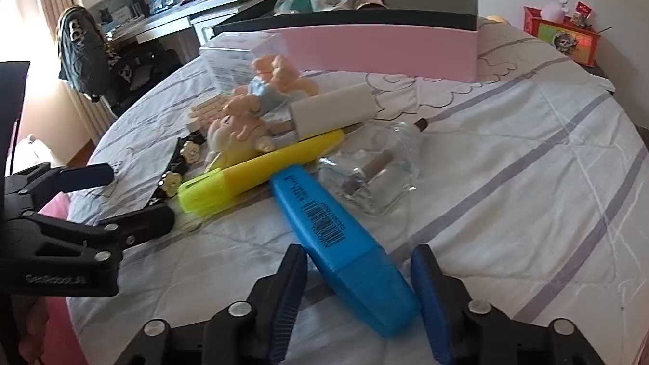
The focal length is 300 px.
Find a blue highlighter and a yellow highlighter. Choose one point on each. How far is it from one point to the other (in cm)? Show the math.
Blue highlighter: pixel (352, 262), depth ≈ 10.7 cm
Yellow highlighter: pixel (211, 193), depth ≈ 14.9 cm
Difference across the image ≈ 8.2 cm
Depth difference = 14.9 − 10.7 = 4.2 cm
Straight-line distance = √(difference across the image² + depth difference²) = √(8.2² + 4.2²) = 9.2 cm
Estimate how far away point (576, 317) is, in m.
0.088
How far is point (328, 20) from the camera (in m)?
0.238
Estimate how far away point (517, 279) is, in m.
0.107
